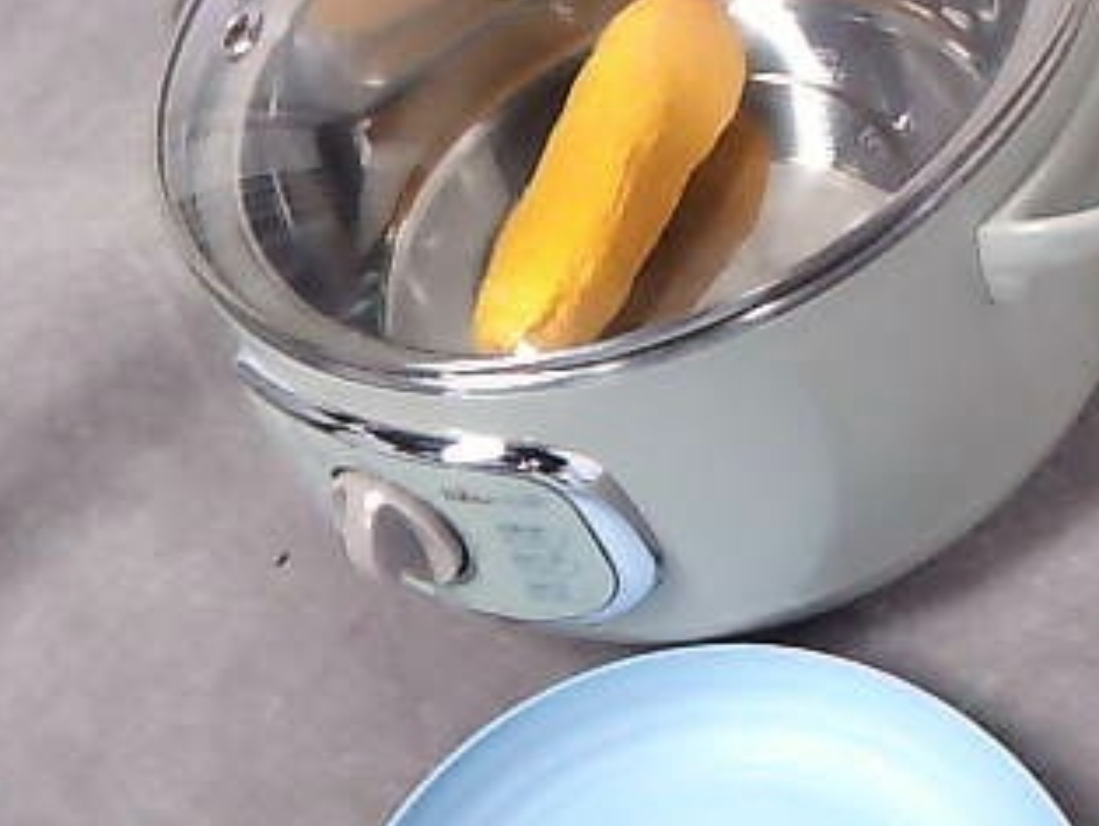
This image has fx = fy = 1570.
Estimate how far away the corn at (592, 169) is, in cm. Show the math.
Real span ≈ 3.9 cm
Edges: (548, 146), (674, 213)
Span in pixels = √((674 - 548)² + (213 - 146)²) = 143 px
Depth = focal length × real span / span in pixels = 1570 × 3.9 / 143 = 42.8 cm
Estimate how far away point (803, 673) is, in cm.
41.1
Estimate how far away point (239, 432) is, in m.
0.56
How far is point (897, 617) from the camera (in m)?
0.43
